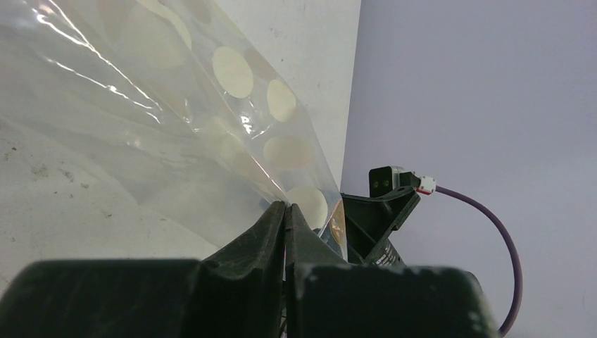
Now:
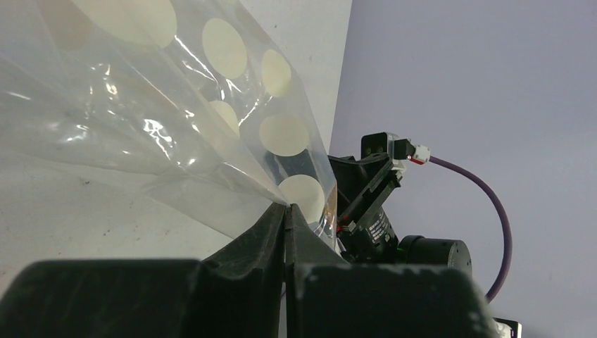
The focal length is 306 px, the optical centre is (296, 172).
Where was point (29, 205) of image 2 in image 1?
[59, 237]
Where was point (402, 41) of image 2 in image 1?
[409, 62]
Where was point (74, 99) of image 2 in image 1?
[98, 142]
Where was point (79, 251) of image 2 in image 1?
hidden
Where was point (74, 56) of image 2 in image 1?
[99, 105]
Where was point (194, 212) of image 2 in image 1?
[208, 238]
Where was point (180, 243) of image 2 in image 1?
hidden
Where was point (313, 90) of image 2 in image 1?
[322, 115]
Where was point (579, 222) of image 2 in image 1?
out of view
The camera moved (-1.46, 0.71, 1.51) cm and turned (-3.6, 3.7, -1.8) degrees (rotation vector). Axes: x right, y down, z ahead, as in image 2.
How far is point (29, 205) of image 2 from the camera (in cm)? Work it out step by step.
Match in image 1: (59, 237)
Lens distortion: small
Without the rotation = (59, 237) rotated by (3.6, -3.7, 1.8) degrees = (27, 212)
Disparity in y = 212 - 205 = 7 px, too small to triangulate
Estimated depth ≈ 18.8 cm
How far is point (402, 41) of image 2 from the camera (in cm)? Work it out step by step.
Match in image 1: (409, 62)
Lens distortion: small
Without the rotation = (409, 62) rotated by (3.6, -3.7, 1.8) degrees = (393, 46)
Disparity in x = 393 - 402 = -9 px, too small to triangulate
Estimated depth ≈ 67.7 cm
